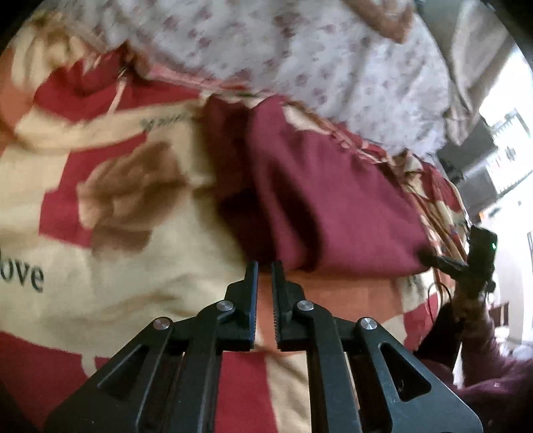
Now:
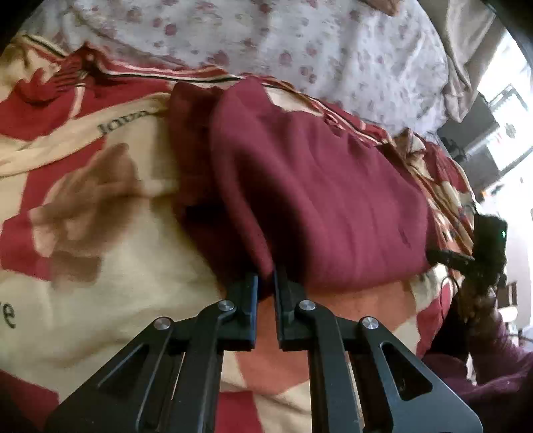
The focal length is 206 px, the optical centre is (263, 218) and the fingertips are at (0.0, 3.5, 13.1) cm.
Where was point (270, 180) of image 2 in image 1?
[291, 187]
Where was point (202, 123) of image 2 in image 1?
[234, 133]
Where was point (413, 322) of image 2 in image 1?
[401, 320]
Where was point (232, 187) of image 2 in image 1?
[261, 189]
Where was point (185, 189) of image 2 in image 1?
[222, 185]
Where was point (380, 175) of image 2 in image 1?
[378, 190]
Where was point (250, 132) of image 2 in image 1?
[274, 146]
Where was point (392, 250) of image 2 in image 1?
[388, 254]
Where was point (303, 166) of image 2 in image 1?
[314, 177]
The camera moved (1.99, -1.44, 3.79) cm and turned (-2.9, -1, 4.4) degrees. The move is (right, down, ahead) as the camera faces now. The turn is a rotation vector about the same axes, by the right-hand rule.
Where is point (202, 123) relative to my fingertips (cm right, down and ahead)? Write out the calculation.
Same point in image 1: (234, 133)
Lens distortion: too large to triangulate
Depth by eye ≈ 15.6 cm
Right of the camera ≈ -5.2 cm
Down from the camera ≈ -8.1 cm
Offset = (right, down, depth) - fingertips = (-5.2, -8.1, 15.6) - (0.0, 3.5, 13.1) = (-5.2, -11.6, 2.5) cm
Between the fingers? no
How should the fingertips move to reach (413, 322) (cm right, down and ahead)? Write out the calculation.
Same point in image 1: (401, 320)
Lens distortion: too large to triangulate
Depth by eye ≈ 19.4 cm
Right of the camera ≈ 20.1 cm
Down from the camera ≈ 13.9 cm
Offset = (right, down, depth) - fingertips = (20.1, 13.9, 19.4) - (0.0, 3.5, 13.1) = (20.1, 10.4, 6.3) cm
Between the fingers? no
